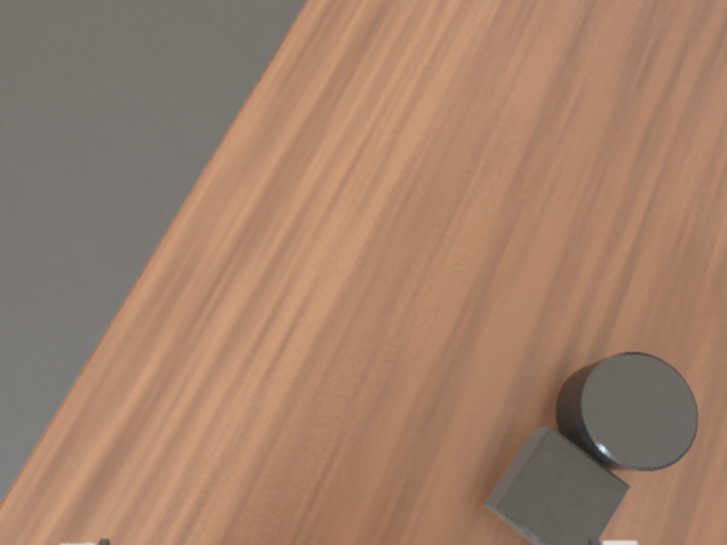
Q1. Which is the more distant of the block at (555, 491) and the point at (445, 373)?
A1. The point at (445, 373).

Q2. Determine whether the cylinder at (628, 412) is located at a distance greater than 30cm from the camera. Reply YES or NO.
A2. NO.

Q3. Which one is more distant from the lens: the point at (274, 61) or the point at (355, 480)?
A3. The point at (274, 61).

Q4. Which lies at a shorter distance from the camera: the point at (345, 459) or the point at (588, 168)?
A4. The point at (345, 459).

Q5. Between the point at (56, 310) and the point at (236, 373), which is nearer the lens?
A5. The point at (236, 373).

